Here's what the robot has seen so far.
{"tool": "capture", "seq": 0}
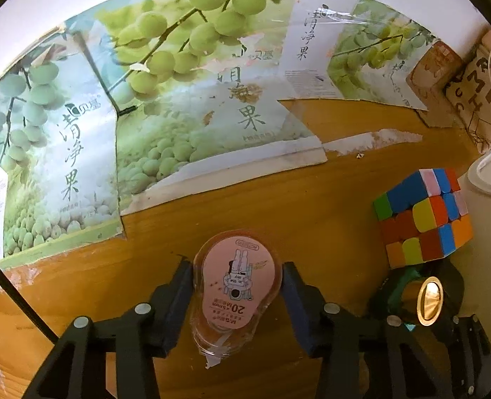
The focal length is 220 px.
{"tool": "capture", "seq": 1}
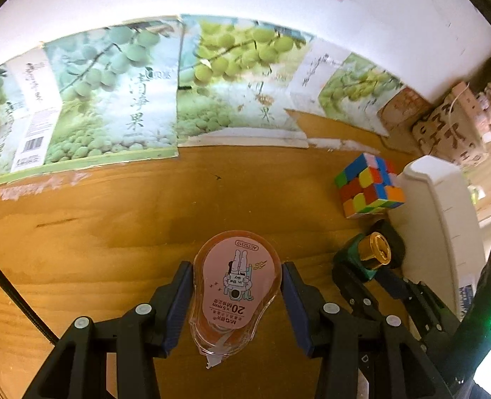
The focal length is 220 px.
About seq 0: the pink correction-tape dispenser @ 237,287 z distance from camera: 0.102 m.
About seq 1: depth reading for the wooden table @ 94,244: 0.147 m.
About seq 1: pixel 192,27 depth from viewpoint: 0.169 m.
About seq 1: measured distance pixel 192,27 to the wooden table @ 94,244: 0.230 m.
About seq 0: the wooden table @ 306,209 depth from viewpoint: 0.142 m.
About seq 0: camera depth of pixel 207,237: 0.130 m.
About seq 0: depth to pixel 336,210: 0.144 m.
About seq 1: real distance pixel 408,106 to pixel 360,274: 0.414 m.
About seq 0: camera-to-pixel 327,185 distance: 0.150 m.
